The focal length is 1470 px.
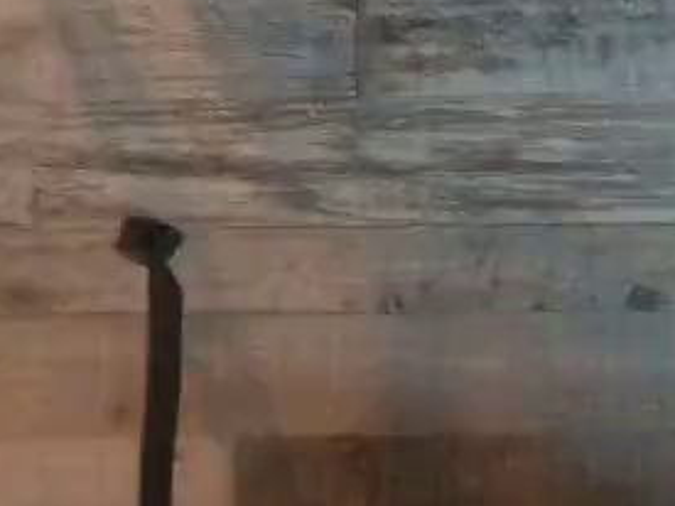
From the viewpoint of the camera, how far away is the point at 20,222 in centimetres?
83.1

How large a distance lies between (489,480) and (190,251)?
0.20m

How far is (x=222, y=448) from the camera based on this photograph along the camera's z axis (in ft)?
2.67

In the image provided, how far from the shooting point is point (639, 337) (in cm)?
78.1

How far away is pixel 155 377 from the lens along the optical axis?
82.0 cm

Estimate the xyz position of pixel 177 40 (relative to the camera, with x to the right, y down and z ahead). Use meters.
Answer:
(-0.087, -0.116, 0.818)

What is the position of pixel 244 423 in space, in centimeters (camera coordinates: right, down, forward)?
(-5.0, 9.2, 81.2)

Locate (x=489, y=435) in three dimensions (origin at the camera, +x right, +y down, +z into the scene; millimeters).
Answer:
(82, 98, 792)

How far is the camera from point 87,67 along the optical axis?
825 millimetres

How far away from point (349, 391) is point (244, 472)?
72 mm

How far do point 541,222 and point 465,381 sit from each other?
95mm

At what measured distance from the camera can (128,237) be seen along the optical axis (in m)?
0.82

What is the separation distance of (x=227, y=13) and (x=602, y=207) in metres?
0.23

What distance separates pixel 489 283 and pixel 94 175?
8.84 inches

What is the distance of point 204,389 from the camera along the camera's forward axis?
32.12 inches

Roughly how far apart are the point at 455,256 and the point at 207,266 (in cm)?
13.6

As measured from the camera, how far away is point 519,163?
0.79 metres

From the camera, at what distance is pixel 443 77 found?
796mm
